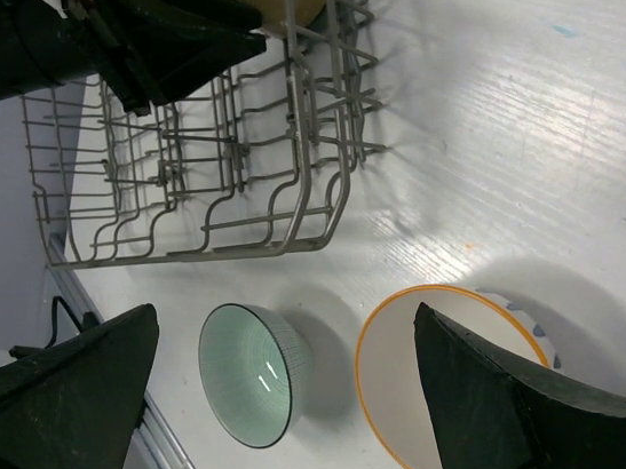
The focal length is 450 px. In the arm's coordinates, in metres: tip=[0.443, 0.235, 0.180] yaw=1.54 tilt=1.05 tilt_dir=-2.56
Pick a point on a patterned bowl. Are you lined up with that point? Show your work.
Patterned bowl: at (390, 395)
Going straight down, the gripper lands at: (452, 281)
Offset right in the picture ~ -0.047 m
Offset up in the picture ~ -0.077 m
Picture right, in the arm's axes = (cos(yaw), sin(yaw)) = (cos(1.54), sin(1.54)) = (0.031, 1.000)
Picture up, in the arm's axes = (-sin(yaw), cos(yaw)) = (-1.000, 0.031)
Move = offset right * picture right + offset up * picture up = -0.047 * (0.031, 1.000) + (-0.077) * (-1.000, 0.031) = (0.076, -0.049) m
Goal = tip + move = (0.443, 0.235) + (0.076, -0.049) = (0.519, 0.186) m
Distance to move = sqrt(0.076**2 + (-0.049)**2) = 0.090 m
Lined up (within 0.02 m)? 0.090 >= 0.02, so no
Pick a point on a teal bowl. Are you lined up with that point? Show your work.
Teal bowl: at (256, 365)
Going straight down, the gripper lands at: (452, 281)
Offset right in the picture ~ -0.190 m
Offset up in the picture ~ -0.094 m
Picture right, in the arm's axes = (cos(yaw), sin(yaw)) = (cos(1.54), sin(1.54)) = (0.031, 1.000)
Picture up, in the arm's axes = (-sin(yaw), cos(yaw)) = (-1.000, 0.031)
Move = offset right * picture right + offset up * picture up = -0.190 * (0.031, 1.000) + (-0.094) * (-1.000, 0.031) = (0.088, -0.193) m
Goal = tip + move = (0.443, 0.235) + (0.088, -0.193) = (0.531, 0.042) m
Distance to move = sqrt(0.088**2 + (-0.193)**2) = 0.212 m
Lined up (within 0.02 m)? 0.212 >= 0.02, so no
